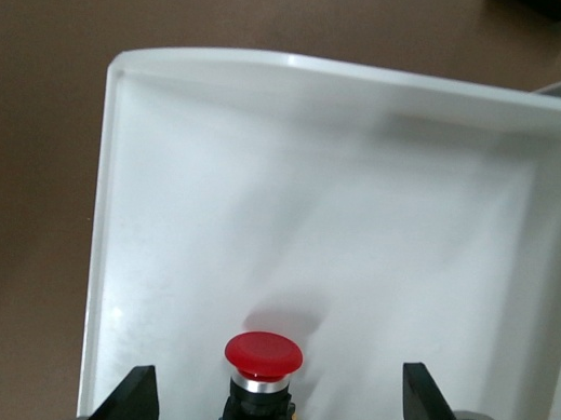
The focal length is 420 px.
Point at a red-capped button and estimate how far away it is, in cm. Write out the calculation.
Location: (263, 355)
Endpoints: (226, 356), (302, 356)
Apparent size = 302 - 226 = 76 px
True size ≈ 3.7 cm
Depth = focal length * true size / apparent size = 420 * 3.7 / 76 = 20.4 cm
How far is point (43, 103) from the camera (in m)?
0.340
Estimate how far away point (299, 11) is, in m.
0.348
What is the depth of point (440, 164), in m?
0.219
